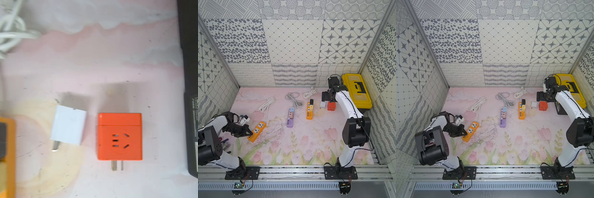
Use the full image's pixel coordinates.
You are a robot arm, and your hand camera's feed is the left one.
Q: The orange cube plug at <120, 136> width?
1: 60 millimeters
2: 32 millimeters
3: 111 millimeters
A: 1: 60 millimeters
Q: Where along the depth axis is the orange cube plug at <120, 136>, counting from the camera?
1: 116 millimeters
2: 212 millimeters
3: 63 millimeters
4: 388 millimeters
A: 2: 212 millimeters
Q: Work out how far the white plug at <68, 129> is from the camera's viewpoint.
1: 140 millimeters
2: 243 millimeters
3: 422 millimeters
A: 2: 243 millimeters
